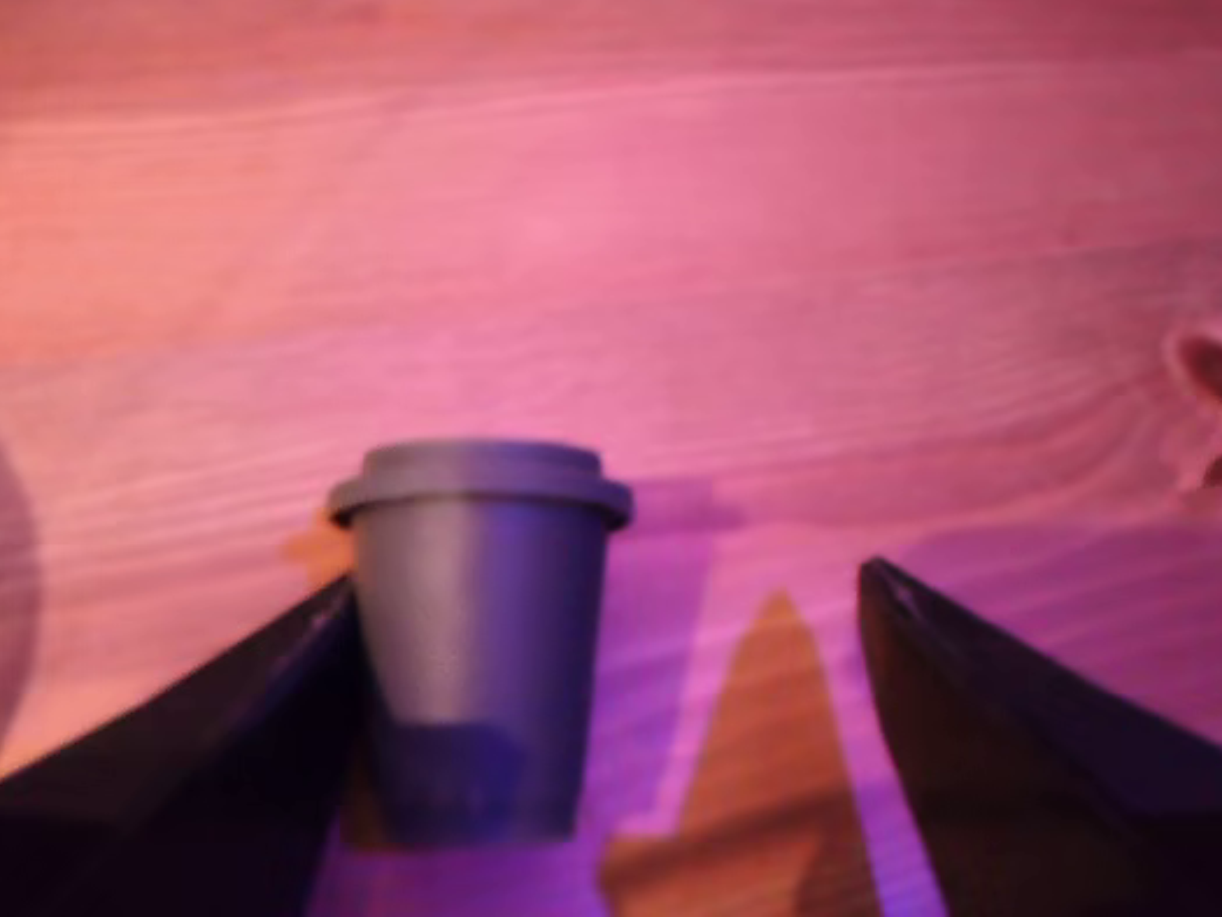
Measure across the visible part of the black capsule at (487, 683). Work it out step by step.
Actual span ≈ 4.2 cm
Edge pixels: (476, 439), (495, 844)
Span in pixels = √((495 - 476)² + (844 - 439)²) = 405 px
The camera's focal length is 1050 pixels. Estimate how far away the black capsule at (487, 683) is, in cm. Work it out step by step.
Depth = focal length × actual span / span in pixels = 1050 × 4.2 / 405 = 10.9 cm
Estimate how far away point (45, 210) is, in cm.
16.3
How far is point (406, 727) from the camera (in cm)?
11.1
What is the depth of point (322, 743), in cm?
10.9
